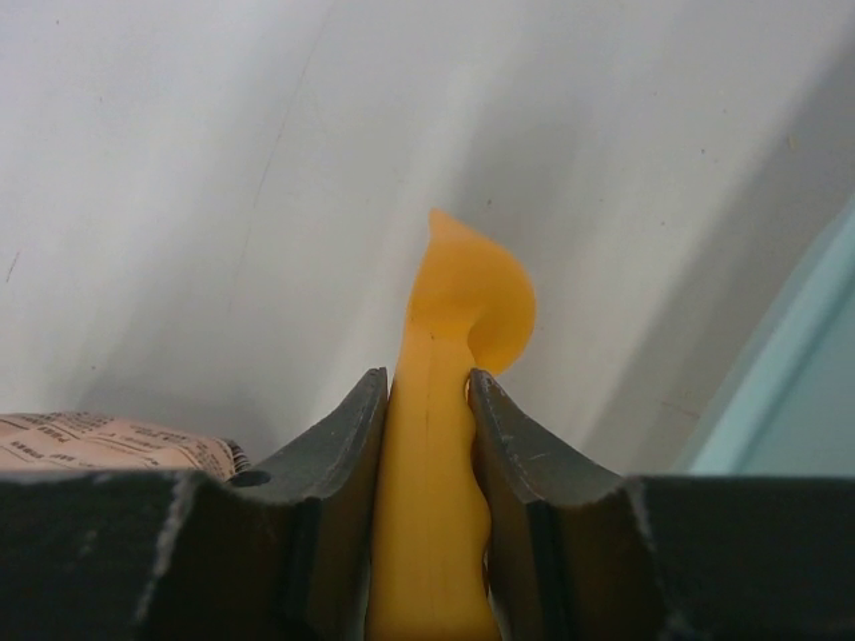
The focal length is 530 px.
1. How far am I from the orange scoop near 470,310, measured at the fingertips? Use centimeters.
I estimate 4.1 cm.
